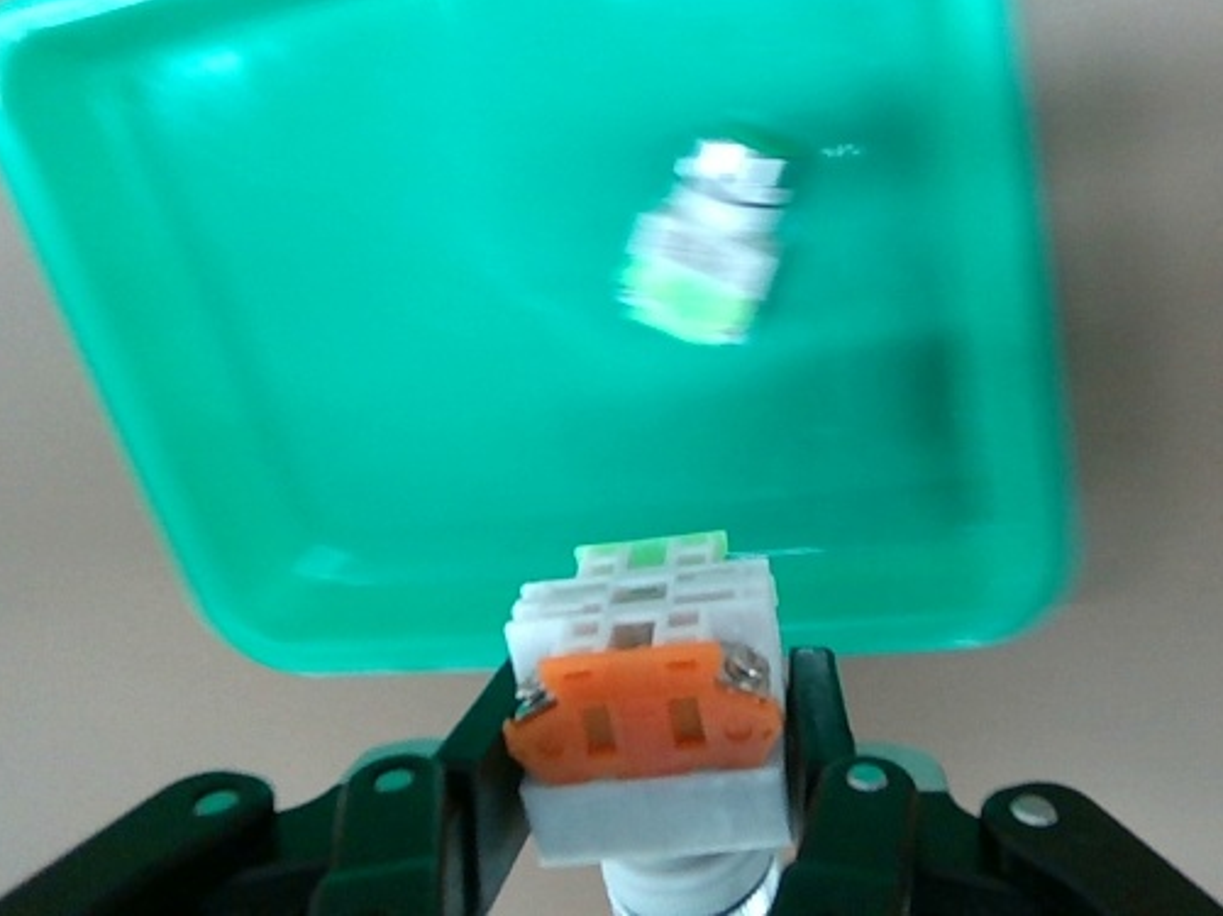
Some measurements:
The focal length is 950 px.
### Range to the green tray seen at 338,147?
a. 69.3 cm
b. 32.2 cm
b

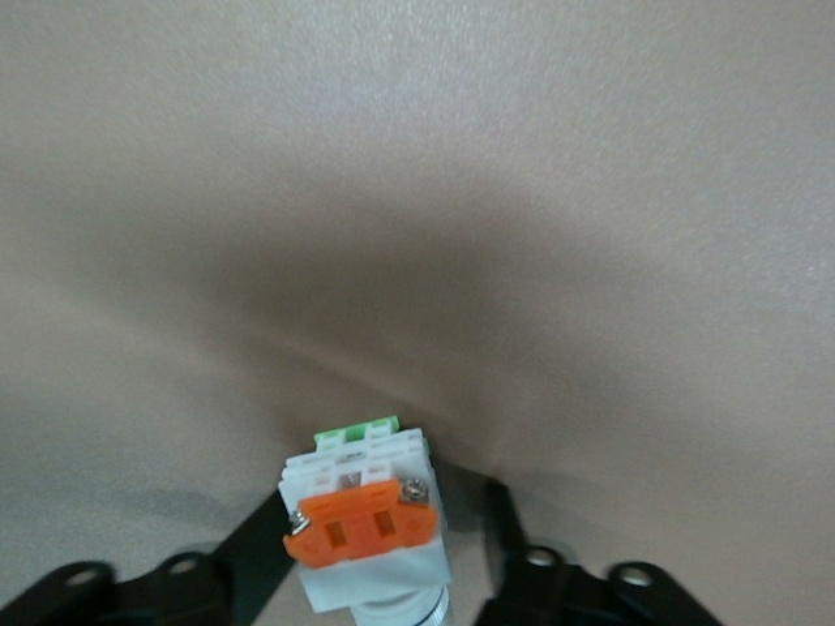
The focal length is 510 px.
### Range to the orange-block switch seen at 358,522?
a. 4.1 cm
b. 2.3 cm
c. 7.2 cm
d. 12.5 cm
d

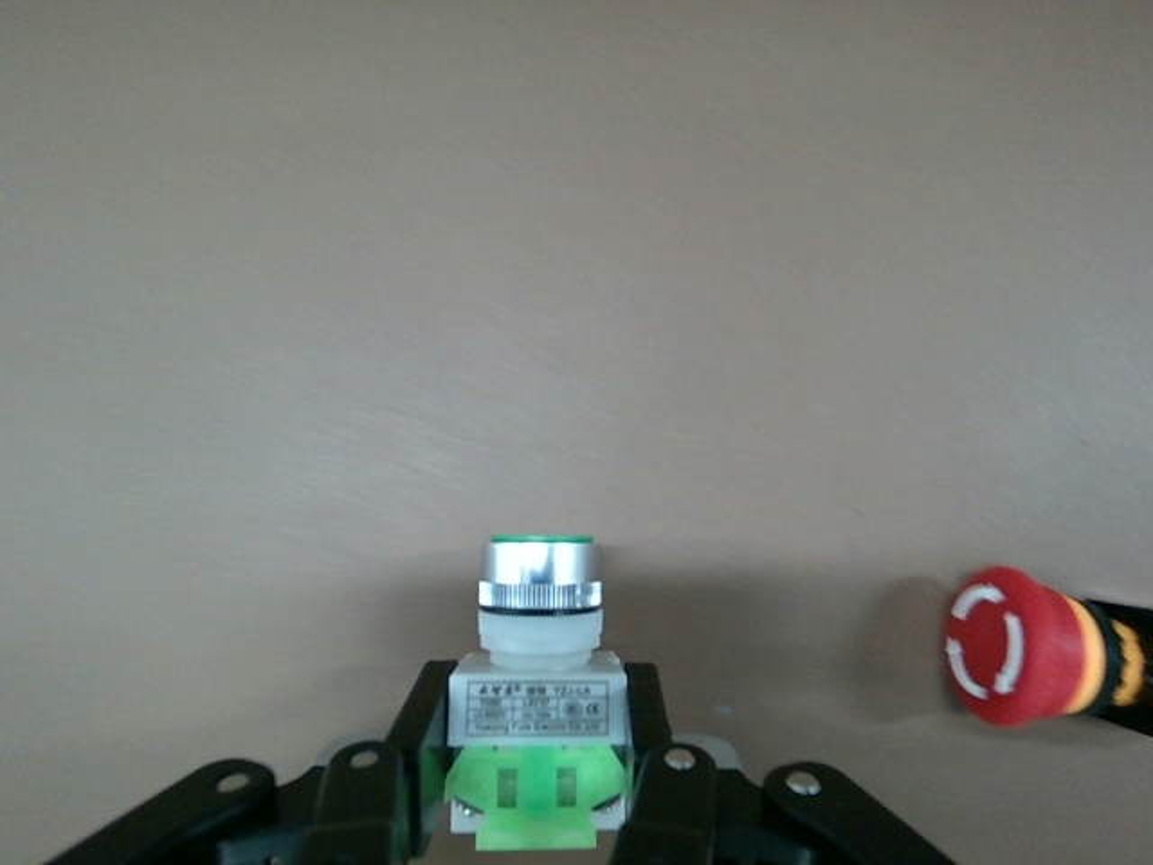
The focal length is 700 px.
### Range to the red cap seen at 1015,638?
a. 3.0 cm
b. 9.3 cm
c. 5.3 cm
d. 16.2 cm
d

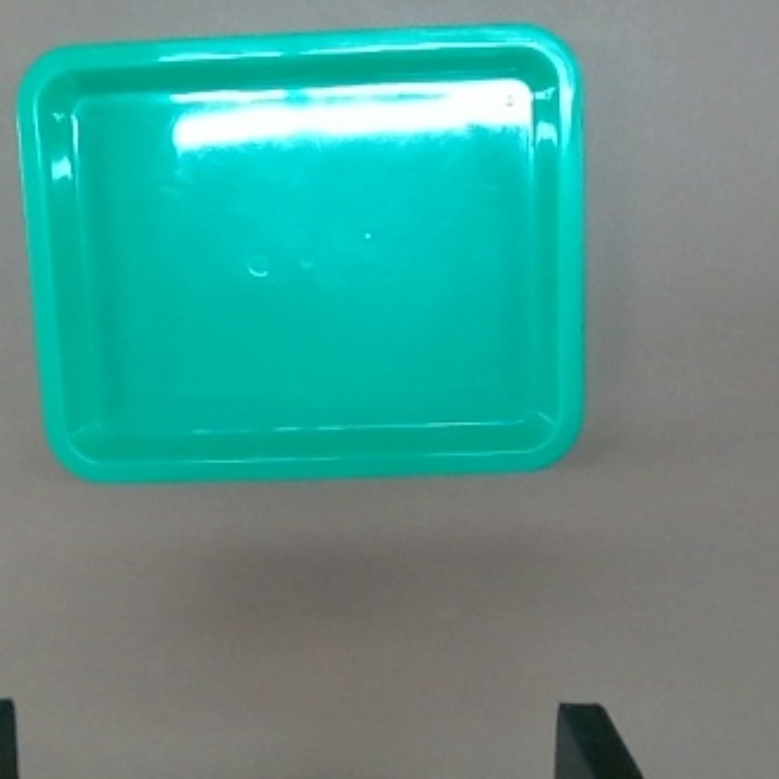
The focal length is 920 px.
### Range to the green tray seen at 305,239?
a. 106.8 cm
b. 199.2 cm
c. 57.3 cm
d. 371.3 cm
c

